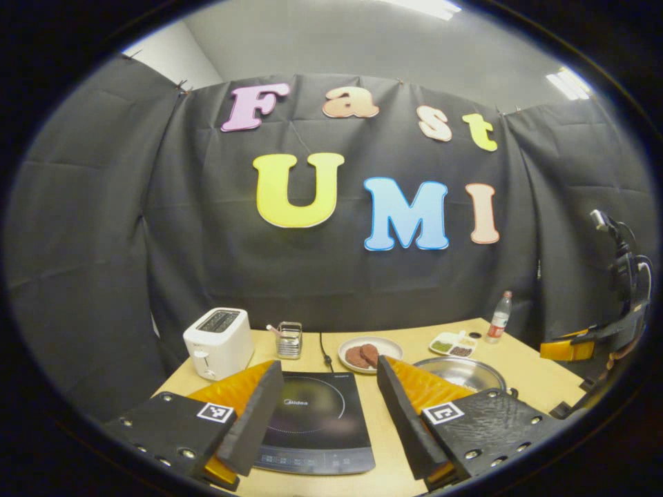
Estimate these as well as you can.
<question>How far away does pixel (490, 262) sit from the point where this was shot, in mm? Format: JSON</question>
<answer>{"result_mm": 906}</answer>
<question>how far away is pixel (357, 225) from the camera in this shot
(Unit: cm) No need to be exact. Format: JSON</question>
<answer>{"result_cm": 84}</answer>
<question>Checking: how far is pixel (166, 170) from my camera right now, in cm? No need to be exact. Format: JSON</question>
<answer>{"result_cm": 74}</answer>
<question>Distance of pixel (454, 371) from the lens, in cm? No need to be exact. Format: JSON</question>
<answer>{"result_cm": 47}</answer>
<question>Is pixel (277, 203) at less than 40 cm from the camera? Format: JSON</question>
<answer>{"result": false}</answer>
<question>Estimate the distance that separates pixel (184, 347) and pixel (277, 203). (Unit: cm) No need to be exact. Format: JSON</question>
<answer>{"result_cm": 93}</answer>
